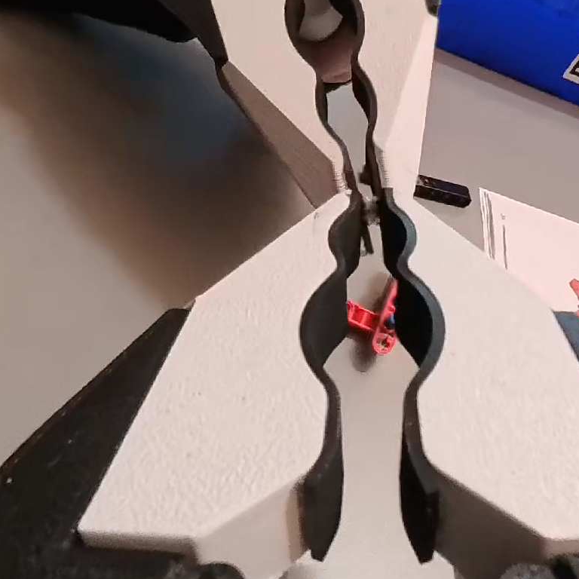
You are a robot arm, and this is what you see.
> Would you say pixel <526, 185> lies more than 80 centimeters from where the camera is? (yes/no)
No
